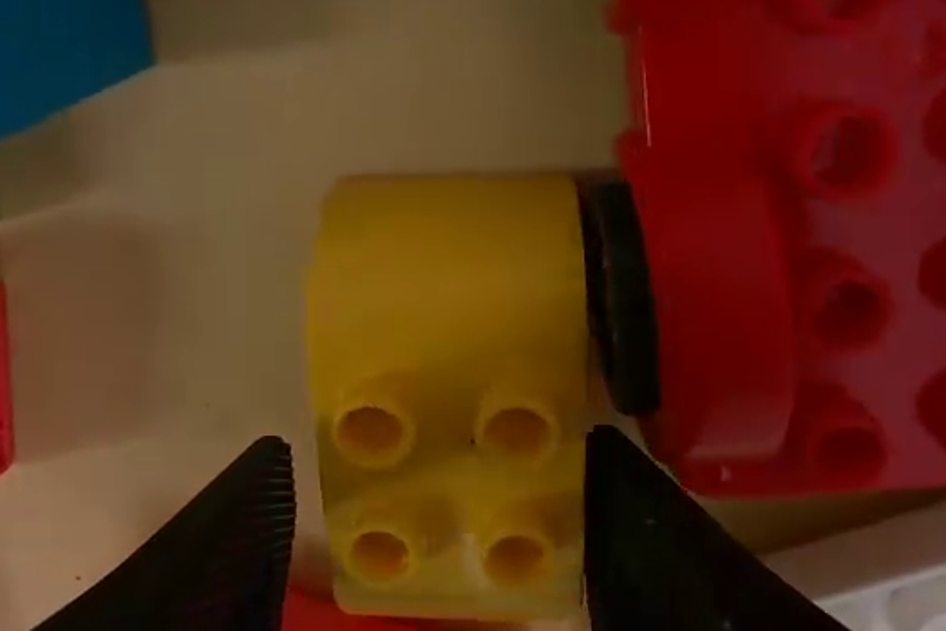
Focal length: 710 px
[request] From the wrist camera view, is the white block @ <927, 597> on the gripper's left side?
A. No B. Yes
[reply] A.
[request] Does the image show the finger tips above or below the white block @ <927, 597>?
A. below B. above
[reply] B.
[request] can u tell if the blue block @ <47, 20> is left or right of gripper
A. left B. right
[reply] A.
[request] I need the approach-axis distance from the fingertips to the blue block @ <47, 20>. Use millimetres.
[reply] 6 millimeters.
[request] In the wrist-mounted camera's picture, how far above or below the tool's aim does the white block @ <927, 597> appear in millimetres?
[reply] Down 11 millimeters.
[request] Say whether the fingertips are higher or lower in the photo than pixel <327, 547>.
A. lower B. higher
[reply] B.
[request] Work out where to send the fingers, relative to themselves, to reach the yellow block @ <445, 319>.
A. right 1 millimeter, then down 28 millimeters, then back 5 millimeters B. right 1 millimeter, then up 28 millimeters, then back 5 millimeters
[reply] B.
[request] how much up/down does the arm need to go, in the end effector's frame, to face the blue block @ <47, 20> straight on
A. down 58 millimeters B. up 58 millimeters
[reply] B.
